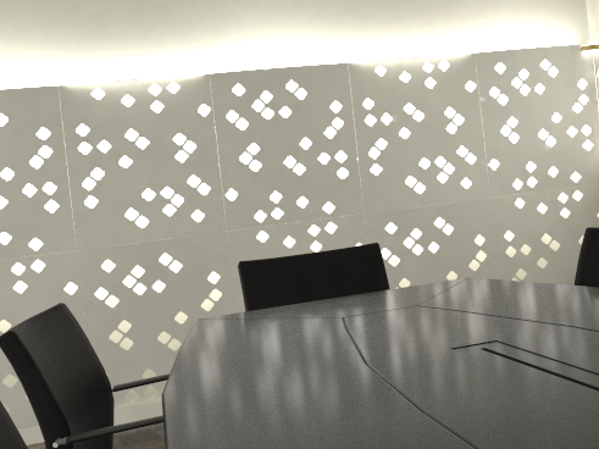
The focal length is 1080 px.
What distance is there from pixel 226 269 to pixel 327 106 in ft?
2.64

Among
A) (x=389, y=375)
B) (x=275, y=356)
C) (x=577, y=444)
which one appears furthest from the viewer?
(x=275, y=356)

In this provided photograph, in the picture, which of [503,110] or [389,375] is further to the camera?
[503,110]

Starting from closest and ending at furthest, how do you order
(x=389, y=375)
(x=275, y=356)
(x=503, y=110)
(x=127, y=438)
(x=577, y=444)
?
(x=577, y=444)
(x=389, y=375)
(x=275, y=356)
(x=127, y=438)
(x=503, y=110)

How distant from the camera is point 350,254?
312 cm

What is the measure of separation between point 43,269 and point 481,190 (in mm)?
1879

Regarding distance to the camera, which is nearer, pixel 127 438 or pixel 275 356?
pixel 275 356

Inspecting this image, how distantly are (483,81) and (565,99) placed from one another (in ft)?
1.36

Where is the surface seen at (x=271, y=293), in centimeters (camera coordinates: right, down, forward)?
(-8, 19, 303)

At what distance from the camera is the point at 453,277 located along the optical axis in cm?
492

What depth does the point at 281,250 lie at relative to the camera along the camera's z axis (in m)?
4.60

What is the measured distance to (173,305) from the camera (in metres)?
4.48

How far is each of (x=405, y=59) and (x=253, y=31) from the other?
67 centimetres

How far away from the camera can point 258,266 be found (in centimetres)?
305

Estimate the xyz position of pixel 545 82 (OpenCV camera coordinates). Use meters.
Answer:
(1.12, -0.65, 4.83)

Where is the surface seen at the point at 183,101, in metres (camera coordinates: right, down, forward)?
(-0.47, -0.50, 4.47)

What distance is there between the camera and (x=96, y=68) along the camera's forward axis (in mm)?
4518

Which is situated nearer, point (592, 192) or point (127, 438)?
point (127, 438)

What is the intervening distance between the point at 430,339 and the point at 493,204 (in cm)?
285

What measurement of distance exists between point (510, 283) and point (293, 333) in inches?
25.6

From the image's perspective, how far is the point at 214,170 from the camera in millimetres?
4501

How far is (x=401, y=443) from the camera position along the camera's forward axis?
1354mm

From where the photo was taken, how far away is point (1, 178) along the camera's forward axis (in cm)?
431
